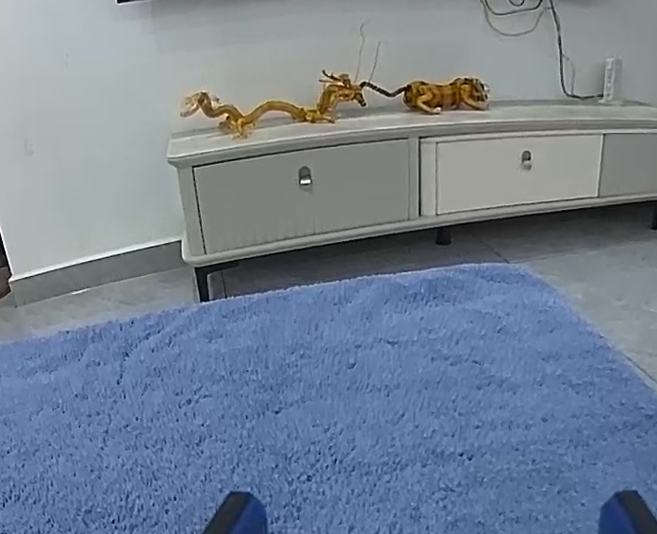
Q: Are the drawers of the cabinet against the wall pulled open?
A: No, they are closed.
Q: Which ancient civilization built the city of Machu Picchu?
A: Machu Picchu was built by the Inca civilization.
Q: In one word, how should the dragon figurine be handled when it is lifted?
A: Gently
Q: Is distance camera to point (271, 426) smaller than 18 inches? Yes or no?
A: Yes.
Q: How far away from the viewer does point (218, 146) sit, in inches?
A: ~56 inches.
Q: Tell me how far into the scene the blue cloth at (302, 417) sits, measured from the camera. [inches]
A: ~13 inches.
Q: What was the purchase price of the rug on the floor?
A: The photo cannot show that.
